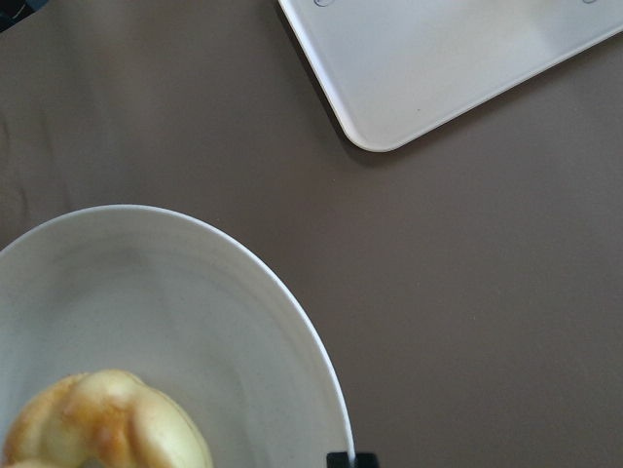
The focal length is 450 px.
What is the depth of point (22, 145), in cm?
47.9
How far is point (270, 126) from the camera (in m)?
0.410
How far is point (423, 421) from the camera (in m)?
0.340
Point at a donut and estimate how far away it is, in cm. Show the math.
Pixel: (96, 423)
Opposite edges: (16, 418), (190, 418)
Size in the image = 190 − 16 = 174 px
True size ≈ 6.8 cm
Depth = focal length × true size ÷ size in the image = 450 × 6.8 ÷ 174 = 17.6 cm
